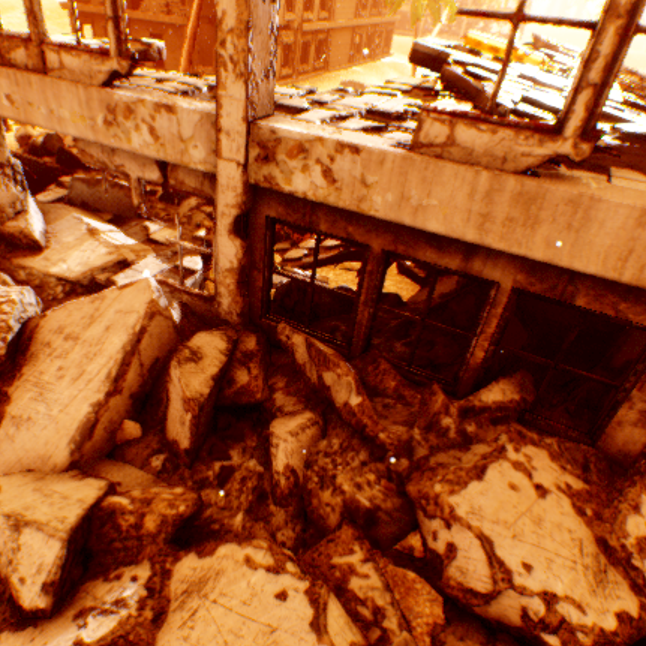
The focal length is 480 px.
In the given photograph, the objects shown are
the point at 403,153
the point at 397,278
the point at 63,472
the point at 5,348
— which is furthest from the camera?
the point at 397,278

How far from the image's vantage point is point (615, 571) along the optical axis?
448cm

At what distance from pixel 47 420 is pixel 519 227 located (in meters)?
5.51

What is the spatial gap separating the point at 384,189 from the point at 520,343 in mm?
3106

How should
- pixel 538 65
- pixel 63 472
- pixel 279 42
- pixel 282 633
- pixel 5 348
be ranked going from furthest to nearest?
pixel 279 42, pixel 538 65, pixel 5 348, pixel 63 472, pixel 282 633

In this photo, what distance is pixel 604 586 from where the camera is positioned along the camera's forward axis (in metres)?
4.31

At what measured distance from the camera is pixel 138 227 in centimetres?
963

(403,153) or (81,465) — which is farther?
(81,465)

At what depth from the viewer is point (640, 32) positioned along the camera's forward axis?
12.5 ft

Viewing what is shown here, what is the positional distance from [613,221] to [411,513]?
3256mm

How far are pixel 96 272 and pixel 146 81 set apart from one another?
3.11 meters

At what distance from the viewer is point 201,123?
17.8 feet

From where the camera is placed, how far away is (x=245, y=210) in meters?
5.71

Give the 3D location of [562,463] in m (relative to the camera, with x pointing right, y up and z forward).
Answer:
(2.48, -1.48, 5.27)

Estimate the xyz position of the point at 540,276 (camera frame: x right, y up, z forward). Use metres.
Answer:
(2.07, 0.44, 4.88)

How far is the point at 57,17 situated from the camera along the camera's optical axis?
43586 millimetres

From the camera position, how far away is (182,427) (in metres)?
5.34

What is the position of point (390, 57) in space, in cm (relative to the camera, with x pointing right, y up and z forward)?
(630, 2574, 4811)

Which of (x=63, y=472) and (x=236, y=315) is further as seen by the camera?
(x=236, y=315)

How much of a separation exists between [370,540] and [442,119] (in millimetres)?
4068

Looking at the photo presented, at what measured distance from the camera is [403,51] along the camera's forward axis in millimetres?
59005

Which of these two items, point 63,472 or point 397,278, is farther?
point 397,278

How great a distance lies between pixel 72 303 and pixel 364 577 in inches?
192
